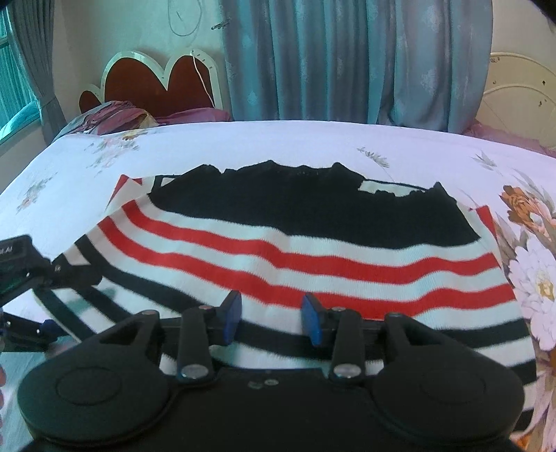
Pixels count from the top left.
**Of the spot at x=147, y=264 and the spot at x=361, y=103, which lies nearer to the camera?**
The spot at x=147, y=264

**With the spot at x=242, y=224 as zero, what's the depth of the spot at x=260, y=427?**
Approx. -7.7 inches

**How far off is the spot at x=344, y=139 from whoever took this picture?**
Approx. 15.1 inches

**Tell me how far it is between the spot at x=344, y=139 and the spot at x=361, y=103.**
Approx. 41.5 inches

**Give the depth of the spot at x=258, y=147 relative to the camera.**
Approx. 15.0 inches

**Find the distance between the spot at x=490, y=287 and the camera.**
Approx. 6.0 inches

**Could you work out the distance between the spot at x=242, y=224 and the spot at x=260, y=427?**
Approx. 8.0 inches

